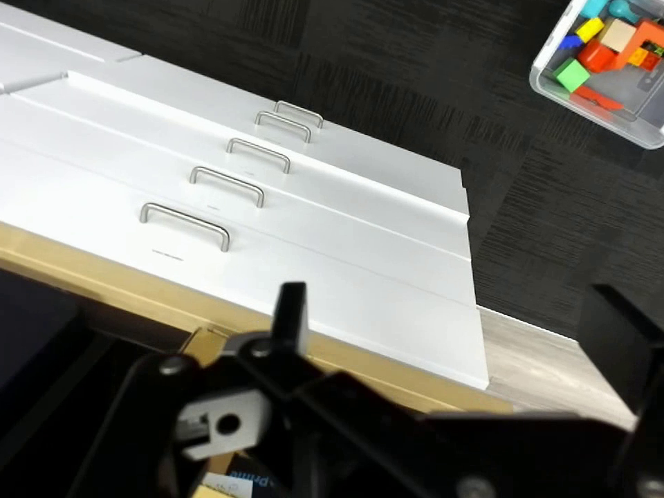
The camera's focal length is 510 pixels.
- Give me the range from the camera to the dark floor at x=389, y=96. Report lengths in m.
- 1.26 m.
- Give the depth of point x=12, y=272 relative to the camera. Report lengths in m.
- 0.48 m.
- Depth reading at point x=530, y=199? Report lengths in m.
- 1.31 m.
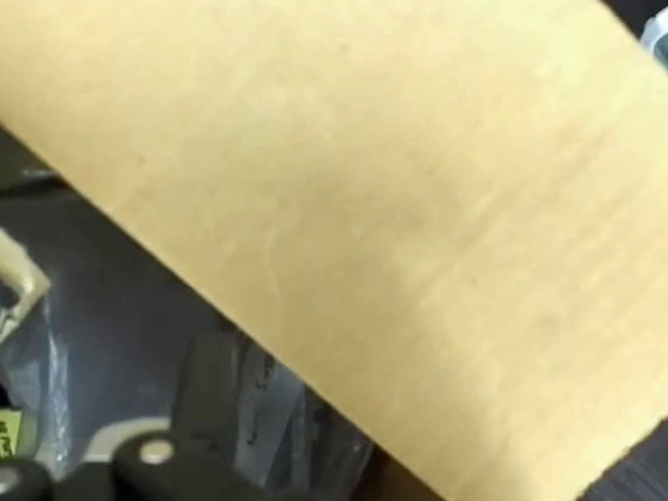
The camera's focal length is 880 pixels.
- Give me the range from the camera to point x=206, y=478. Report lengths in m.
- 0.11 m.
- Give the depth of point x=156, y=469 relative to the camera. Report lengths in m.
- 0.11 m.
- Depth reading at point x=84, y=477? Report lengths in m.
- 0.11 m.
